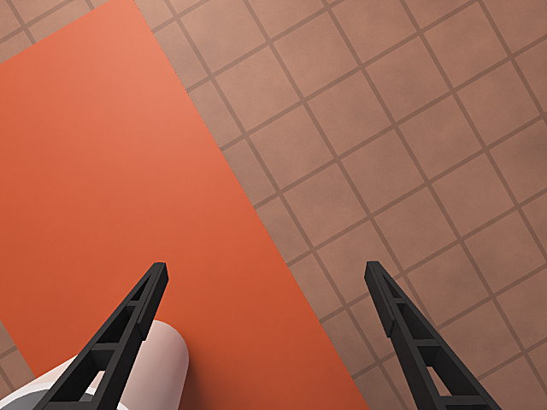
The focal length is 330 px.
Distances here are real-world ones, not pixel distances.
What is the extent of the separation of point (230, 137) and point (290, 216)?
75 millimetres

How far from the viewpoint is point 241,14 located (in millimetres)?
245

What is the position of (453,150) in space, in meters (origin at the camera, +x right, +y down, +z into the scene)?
(0.137, -0.041, 0.250)

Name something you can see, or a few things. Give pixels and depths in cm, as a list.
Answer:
- cup (144, 383): 16.8 cm

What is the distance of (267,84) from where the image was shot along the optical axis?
24.7 cm

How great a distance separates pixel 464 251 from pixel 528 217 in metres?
0.056

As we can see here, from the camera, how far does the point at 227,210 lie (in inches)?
9.80

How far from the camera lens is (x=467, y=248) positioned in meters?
0.252

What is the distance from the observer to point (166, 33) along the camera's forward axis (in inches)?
9.67

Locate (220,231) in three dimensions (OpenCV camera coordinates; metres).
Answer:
(-0.041, 0.021, 0.249)

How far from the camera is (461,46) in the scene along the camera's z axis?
247 mm

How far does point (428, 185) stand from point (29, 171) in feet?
0.996

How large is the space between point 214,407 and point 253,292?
0.095 m

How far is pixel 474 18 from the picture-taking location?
0.247m

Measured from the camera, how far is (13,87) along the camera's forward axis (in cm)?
24.5
